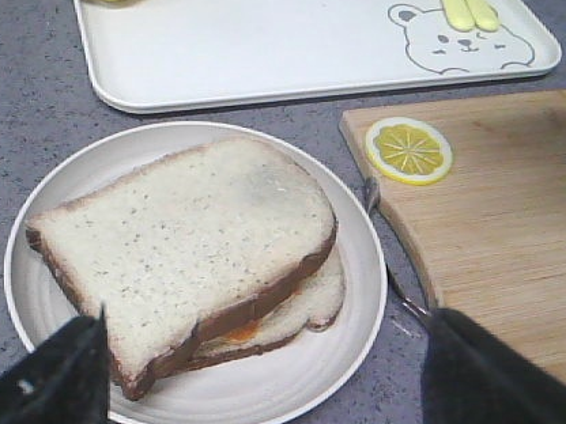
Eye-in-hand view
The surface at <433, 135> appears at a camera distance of 45 centimeters.
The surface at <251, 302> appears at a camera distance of 31 centimeters.
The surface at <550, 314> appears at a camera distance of 38 centimeters.
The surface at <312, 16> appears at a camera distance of 55 centimeters.
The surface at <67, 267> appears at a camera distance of 31 centimeters.
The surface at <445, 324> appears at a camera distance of 10 centimeters.
